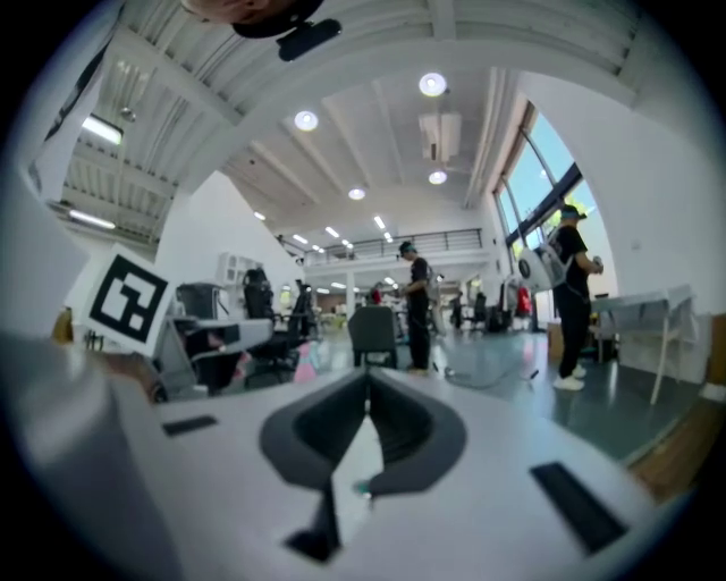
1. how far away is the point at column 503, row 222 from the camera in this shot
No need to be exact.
409 cm
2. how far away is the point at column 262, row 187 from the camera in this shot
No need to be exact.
566 cm
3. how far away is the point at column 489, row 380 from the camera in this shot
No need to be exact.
134 cm
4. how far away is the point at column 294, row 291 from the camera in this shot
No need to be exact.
492 cm
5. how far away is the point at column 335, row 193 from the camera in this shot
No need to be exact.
681 cm
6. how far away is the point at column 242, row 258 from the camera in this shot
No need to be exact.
310 cm
